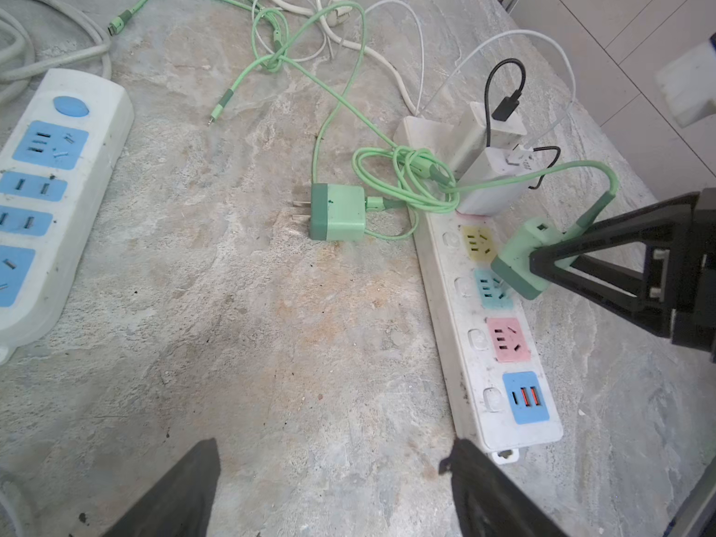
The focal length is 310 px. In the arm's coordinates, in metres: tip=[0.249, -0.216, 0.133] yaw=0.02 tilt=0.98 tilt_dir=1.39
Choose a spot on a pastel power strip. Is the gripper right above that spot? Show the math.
Pastel power strip: pixel (2, 277)
Spot straight below the gripper: (280, 447)
Offset right in the image ≈ -0.161 m
Offset up in the image ≈ 0.077 m
Image right, in the arm's axes = (cos(yaw), sin(yaw)) = (cos(0.02), sin(0.02)) = (1.000, 0.020)
Image up, in the arm's axes = (-sin(yaw), cos(yaw)) = (-0.020, 1.000)
Move = offset right · image right + offset up · image up = -0.161 · (1.000, 0.020) + 0.077 · (-0.020, 1.000) = (-0.163, 0.074) m
Target = tip + move = (0.249, -0.216) + (-0.163, 0.074) = (0.086, -0.142) m
Length of the move = √((-0.163)² + 0.074²) = 0.179 m
Lined up (within 0.02 m)? 0.179 ≥ 0.02, so no
